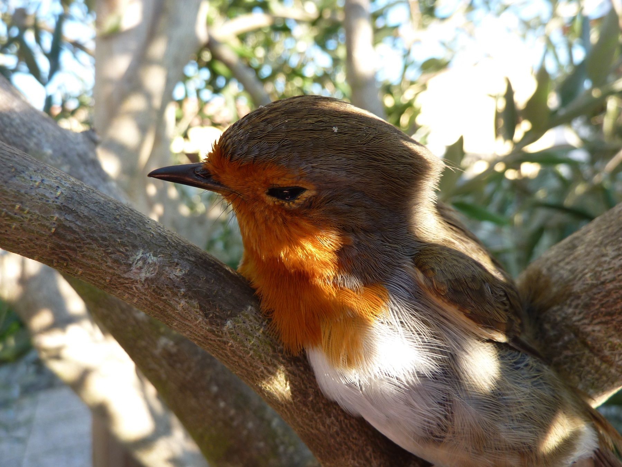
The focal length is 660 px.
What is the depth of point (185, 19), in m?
0.538
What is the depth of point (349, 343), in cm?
28.4
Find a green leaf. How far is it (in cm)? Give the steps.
Location: (55, 46)
Endpoints: (48, 81), (61, 13)
Apparent size = √((61 - 48)² + (81 - 13)²) = 69 px
Real size ≈ 5.0 cm
Depth = focal length × real size / apparent size = 660 × 5.0 / 69 = 47.8 cm
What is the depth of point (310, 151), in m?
0.282
